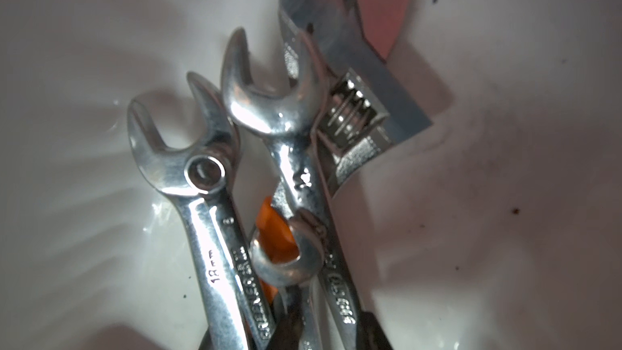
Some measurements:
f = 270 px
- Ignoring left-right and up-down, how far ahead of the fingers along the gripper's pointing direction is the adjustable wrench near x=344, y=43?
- 0.9 in
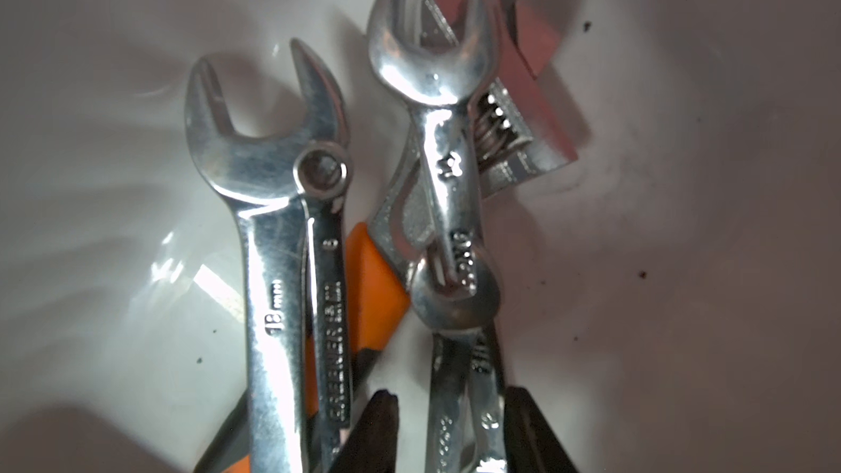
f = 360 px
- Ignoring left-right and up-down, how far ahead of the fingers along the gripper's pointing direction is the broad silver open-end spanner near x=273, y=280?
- 0.3 in
